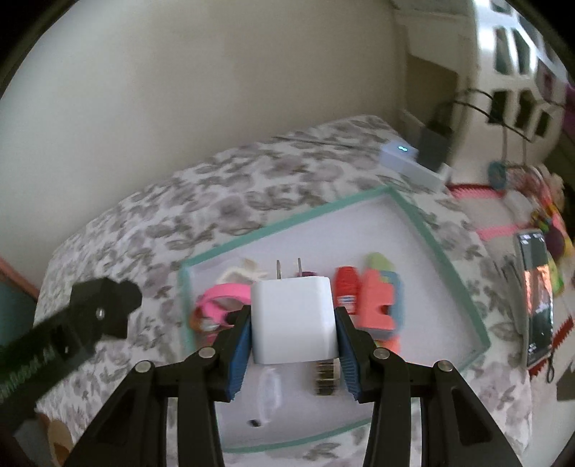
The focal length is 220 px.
Operator: Someone wants to drag the blue light to the white charger cube at [293, 319]. Do they drag it right or left in the picture?
1) right
2) left
Robot: 2) left
Operator: To head to the white charger cube at [293, 319], should the blue light move down or up in the image?
1) up
2) down
Robot: 2) down
Operator: Is the white charger cube at [293, 319] farther from the camera or closer to it than the red tube?
1) farther
2) closer
Robot: 2) closer
Operator: For grasp planning: is the width of the white charger cube at [293, 319] less than 7cm?
1) Yes
2) No
Robot: 1) Yes
Operator: Tell me if the blue light is up or down from the red tube in this photo.
1) down
2) up
Robot: 2) up
Operator: If someone dragged the blue light to the white charger cube at [293, 319], would that drag bring the object closer to the camera or farther from it?
1) farther
2) closer
Robot: 2) closer
